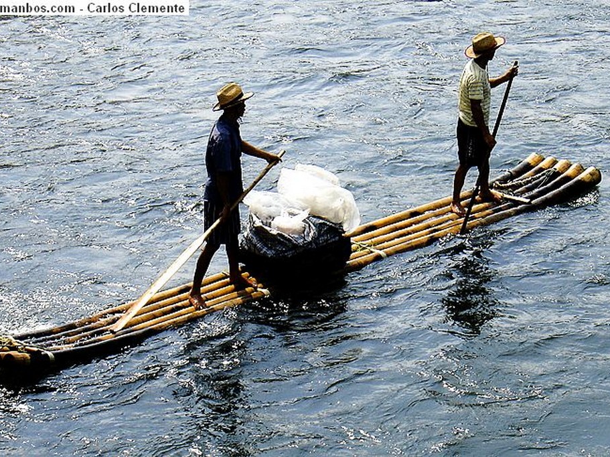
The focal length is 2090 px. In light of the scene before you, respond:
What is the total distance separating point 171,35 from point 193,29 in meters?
0.81

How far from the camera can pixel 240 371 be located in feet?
53.7

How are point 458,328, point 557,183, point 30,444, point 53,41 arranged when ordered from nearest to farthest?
point 30,444 → point 458,328 → point 557,183 → point 53,41

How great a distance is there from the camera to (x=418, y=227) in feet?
67.9

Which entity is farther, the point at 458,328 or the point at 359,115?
the point at 359,115

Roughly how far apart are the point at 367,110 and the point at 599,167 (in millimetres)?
6088

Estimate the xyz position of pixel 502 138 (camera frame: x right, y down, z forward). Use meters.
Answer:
(2.55, -1.16, 27.03)

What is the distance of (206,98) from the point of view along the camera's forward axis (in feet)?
105

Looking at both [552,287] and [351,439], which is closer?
[351,439]

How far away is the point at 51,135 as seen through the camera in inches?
1149

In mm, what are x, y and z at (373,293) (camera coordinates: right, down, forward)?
(614, 579, 18644)

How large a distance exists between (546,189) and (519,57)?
12.0 meters

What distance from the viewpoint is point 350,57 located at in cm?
3529

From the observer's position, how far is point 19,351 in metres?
15.5

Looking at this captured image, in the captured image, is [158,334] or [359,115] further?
[359,115]

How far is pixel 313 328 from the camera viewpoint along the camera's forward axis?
17532 mm

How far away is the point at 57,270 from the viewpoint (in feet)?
67.0

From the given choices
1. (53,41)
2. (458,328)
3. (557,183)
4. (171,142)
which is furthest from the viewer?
(53,41)

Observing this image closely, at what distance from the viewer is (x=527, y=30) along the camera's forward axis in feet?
121

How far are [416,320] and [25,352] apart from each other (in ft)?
12.6

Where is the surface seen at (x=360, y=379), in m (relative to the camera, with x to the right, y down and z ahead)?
(0.43, 1.18, 16.25)

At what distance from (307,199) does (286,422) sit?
3.57 metres

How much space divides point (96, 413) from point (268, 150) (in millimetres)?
12467
